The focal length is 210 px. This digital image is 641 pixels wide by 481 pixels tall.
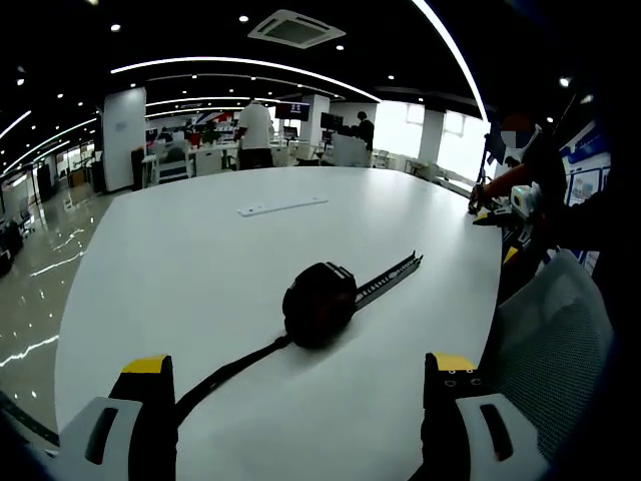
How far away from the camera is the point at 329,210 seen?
0.588m

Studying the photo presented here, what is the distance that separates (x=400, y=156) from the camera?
5060 mm

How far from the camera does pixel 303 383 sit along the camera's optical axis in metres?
0.185

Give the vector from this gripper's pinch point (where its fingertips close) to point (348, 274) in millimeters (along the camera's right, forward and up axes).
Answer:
(36, 99, 38)

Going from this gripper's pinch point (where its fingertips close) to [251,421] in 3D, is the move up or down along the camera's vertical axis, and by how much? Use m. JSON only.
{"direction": "down", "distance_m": 0.092}

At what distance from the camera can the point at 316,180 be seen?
904 millimetres

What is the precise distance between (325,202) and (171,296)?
0.514 m

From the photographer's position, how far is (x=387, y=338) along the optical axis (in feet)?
0.786

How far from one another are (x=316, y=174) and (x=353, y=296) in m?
0.924

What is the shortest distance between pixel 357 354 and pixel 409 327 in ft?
0.298

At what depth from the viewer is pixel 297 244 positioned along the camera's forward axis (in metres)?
0.415

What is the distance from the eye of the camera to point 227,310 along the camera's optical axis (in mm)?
255

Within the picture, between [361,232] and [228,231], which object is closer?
[228,231]

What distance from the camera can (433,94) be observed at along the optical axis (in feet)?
11.318

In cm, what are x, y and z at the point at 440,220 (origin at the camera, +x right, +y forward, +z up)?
(48.0, 66.5, 12.3)

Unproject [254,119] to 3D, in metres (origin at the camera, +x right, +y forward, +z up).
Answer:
(-0.764, 2.495, 1.898)

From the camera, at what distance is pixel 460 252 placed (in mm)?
470

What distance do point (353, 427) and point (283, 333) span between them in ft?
0.439

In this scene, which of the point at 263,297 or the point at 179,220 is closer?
the point at 263,297

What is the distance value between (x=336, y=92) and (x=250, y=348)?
7.238 m

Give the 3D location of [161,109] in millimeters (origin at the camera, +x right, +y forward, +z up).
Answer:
(-4661, 4308, 4577)

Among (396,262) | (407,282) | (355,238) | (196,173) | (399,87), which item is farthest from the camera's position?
(399,87)

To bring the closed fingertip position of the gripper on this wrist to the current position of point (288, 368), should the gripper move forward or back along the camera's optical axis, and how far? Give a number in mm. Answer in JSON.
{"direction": "forward", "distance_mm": 83}

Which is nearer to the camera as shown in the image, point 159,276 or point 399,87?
point 159,276

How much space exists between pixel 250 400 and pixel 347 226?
1.402ft

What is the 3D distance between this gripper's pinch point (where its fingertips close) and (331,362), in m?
0.112

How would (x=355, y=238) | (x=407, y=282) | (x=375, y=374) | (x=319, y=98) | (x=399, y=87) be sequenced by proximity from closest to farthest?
1. (x=375, y=374)
2. (x=407, y=282)
3. (x=355, y=238)
4. (x=399, y=87)
5. (x=319, y=98)
